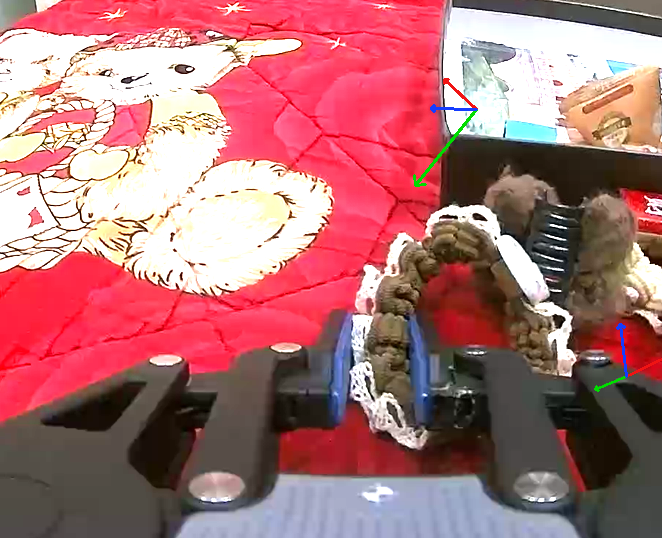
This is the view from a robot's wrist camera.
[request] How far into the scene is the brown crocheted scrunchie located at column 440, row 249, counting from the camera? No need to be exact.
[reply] around 15 centimeters
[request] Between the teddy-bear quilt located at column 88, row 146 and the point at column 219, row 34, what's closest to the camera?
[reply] the teddy-bear quilt located at column 88, row 146
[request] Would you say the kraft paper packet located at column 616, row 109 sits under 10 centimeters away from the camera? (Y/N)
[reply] N
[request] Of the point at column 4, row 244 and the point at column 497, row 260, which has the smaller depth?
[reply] the point at column 497, row 260
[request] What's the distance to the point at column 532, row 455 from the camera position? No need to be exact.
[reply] around 7 centimeters
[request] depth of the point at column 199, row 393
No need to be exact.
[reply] around 10 centimeters
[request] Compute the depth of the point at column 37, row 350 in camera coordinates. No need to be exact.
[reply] around 17 centimeters
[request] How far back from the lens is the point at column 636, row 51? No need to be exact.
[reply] around 34 centimeters
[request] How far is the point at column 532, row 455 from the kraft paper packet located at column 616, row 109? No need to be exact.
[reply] around 22 centimeters
